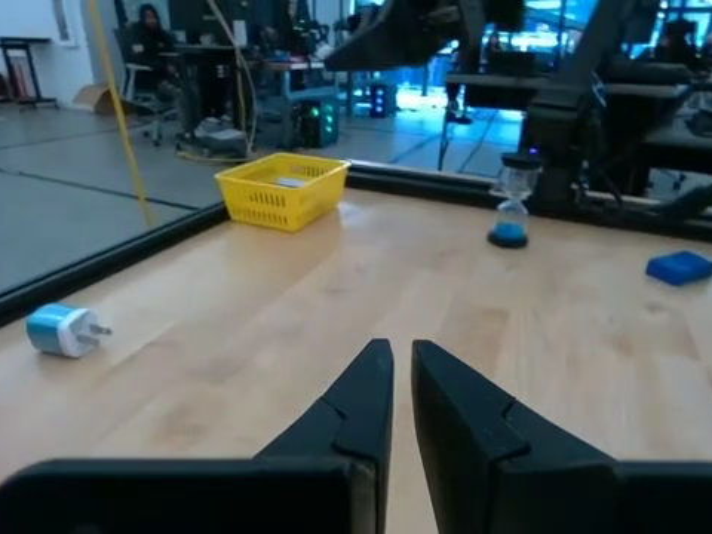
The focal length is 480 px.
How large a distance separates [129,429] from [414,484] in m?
0.16

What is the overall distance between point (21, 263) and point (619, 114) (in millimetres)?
2580

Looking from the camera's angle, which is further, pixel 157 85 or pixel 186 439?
pixel 157 85

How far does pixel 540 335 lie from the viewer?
371mm

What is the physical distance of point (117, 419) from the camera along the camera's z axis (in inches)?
10.84

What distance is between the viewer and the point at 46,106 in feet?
18.69

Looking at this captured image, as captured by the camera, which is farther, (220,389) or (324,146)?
(324,146)

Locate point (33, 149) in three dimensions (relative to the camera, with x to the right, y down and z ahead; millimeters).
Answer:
(-3011, -1099, 4446)

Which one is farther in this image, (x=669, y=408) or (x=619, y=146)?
(x=619, y=146)

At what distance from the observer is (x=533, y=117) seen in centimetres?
61.5

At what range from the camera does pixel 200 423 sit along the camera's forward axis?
27.4cm

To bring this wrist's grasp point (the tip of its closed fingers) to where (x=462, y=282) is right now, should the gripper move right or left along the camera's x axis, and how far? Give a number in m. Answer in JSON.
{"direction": "right", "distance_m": 0.089}

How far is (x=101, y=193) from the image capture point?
334.4 centimetres

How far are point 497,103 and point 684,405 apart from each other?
2.827 feet

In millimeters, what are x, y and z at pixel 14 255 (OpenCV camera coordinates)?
(-1723, -56, 2396)

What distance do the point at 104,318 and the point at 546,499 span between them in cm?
39.5

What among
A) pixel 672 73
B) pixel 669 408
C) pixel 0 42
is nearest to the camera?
pixel 669 408

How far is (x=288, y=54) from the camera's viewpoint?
391.7cm

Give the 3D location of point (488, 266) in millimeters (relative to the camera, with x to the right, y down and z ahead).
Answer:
(135, -1, 489)

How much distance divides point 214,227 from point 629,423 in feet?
1.49

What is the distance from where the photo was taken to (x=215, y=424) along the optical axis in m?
0.27

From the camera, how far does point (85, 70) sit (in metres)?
5.48

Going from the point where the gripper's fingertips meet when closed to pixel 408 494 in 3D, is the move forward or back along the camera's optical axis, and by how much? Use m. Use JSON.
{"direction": "forward", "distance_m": 0.125}

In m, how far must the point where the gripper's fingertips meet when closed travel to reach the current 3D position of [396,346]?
0.25

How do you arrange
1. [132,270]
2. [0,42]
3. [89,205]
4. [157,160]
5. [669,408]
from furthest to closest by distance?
[0,42] → [157,160] → [89,205] → [132,270] → [669,408]

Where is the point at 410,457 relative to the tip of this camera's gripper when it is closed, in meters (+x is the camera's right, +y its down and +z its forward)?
(0.019, 0.082, 0.148)

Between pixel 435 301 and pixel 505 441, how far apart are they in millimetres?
357
